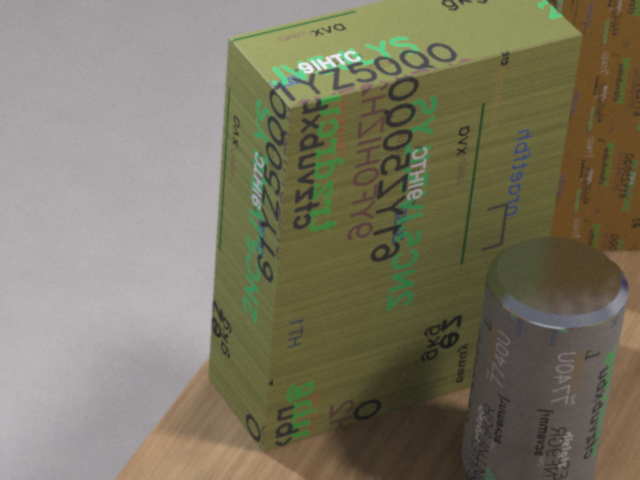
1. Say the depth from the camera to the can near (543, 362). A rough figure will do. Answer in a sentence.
From where the picture was taken, the can near (543, 362) is about 116 cm away.
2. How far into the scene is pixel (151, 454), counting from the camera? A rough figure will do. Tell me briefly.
Measured from the camera, pixel (151, 454) is 123 cm away.
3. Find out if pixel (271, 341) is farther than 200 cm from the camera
Nope
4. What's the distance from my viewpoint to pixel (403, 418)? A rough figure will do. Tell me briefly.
Pixel (403, 418) lies at roughly 127 cm from the camera.
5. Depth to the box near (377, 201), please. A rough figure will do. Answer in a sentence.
The distance between the camera and the box near (377, 201) comes out to 117 cm.
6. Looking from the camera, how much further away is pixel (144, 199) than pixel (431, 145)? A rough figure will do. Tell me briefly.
Depth-wise, pixel (144, 199) exceeds pixel (431, 145) by 142 cm.
